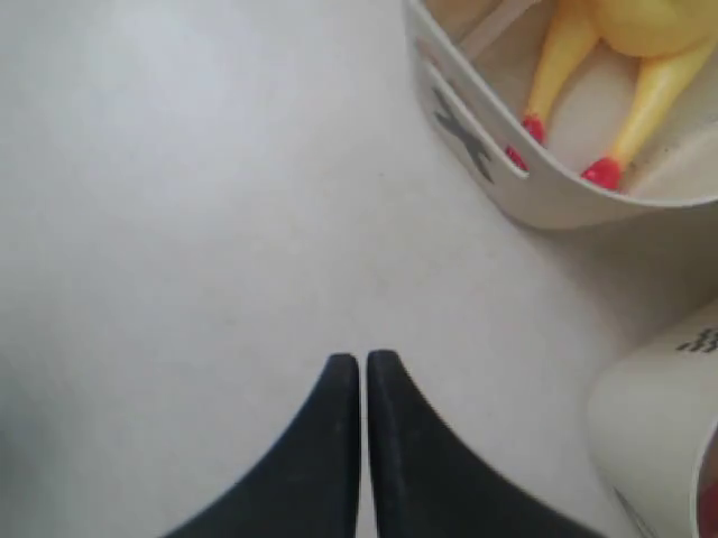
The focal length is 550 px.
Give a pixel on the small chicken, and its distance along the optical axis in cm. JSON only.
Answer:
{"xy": [633, 24], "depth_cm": 30.1}

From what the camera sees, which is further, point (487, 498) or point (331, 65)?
point (331, 65)

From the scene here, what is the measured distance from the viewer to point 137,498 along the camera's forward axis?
343mm

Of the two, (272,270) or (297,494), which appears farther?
(272,270)

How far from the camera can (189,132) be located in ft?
1.230

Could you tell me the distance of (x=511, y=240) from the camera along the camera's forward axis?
342 millimetres

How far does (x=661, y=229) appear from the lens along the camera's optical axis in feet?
1.100

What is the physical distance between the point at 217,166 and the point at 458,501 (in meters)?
0.333

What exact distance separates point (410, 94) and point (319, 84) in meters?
0.062

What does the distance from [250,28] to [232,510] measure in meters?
0.368

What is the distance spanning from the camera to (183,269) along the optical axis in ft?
1.188

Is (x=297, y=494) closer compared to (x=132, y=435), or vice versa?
(x=297, y=494)

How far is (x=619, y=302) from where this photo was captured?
1.092 feet

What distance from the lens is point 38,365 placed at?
1.188 feet

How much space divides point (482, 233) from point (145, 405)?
0.779ft

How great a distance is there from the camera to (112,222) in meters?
0.371

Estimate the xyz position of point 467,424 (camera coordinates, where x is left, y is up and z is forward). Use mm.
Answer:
(-65, -105, 330)

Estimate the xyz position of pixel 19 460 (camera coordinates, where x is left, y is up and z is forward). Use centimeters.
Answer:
(21.6, -13.6, 35.6)
